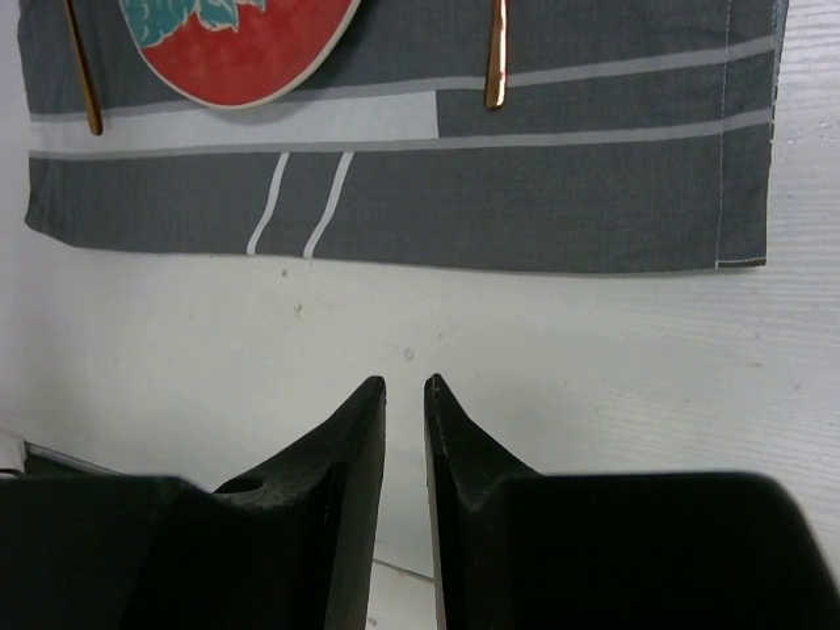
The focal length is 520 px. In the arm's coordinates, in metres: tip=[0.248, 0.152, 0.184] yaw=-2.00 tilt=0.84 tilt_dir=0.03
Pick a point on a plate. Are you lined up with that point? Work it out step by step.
Plate: at (229, 53)
Going straight down, the gripper lands at: (540, 315)
Error right in the picture ≈ -0.197 m
Error up in the picture ≈ 0.165 m
Picture right, in the arm's axes = (cos(yaw), sin(yaw)) = (cos(-2.00), sin(-2.00)) = (-0.416, -0.909)
Picture up, in the arm's axes = (-sin(yaw), cos(yaw)) = (0.909, -0.416)
Move = error right × picture right + error up × picture up = -0.197 × (-0.416, -0.909) + 0.165 × (0.909, -0.416) = (0.232, 0.110) m
Goal = tip + move = (0.248, 0.152) + (0.232, 0.110) = (0.480, 0.262) m
Length of the move = √(0.232² + 0.110²) = 0.257 m
Lined up (within 0.02 m)? 0.257 ≥ 0.02, so no
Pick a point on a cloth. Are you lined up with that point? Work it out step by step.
Cloth: at (622, 160)
Going straight down, the gripper lands at: (540, 315)
Error right in the picture ≈ 0.042 m
Error up in the picture ≈ 0.080 m
Picture right, in the arm's axes = (cos(yaw), sin(yaw)) = (cos(-2.00), sin(-2.00)) = (-0.416, -0.909)
Picture up, in the arm's axes = (-sin(yaw), cos(yaw)) = (0.909, -0.416)
Move = error right × picture right + error up × picture up = 0.042 × (-0.416, -0.909) + 0.080 × (0.909, -0.416) = (0.055, -0.071) m
Goal = tip + move = (0.248, 0.152) + (0.055, -0.071) = (0.303, 0.081) m
Length of the move = √(0.055² + (-0.071)²) = 0.090 m
Lined up (within 0.02 m)? 0.090 ≥ 0.02, so no
